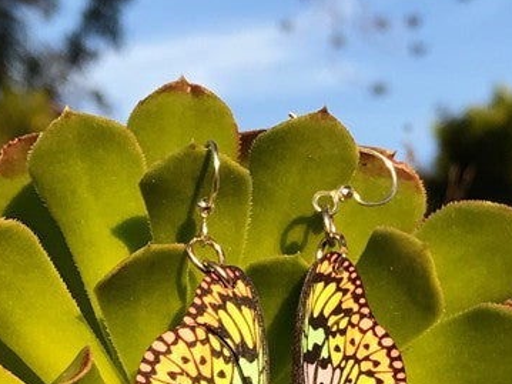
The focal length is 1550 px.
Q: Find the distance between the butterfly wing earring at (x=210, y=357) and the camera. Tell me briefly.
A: 24.4 centimetres or so.
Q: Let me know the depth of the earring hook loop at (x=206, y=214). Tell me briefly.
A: Roughly 25.0 centimetres.
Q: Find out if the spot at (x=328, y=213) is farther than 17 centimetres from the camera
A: Yes.
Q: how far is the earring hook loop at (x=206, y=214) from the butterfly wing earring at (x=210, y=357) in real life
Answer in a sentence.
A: It's about 2.4 centimetres.
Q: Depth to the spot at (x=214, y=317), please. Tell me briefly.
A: Depth: 24.3 centimetres.
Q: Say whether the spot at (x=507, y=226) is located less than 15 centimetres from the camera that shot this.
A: No.
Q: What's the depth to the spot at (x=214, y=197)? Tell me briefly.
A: Depth: 25.3 centimetres.
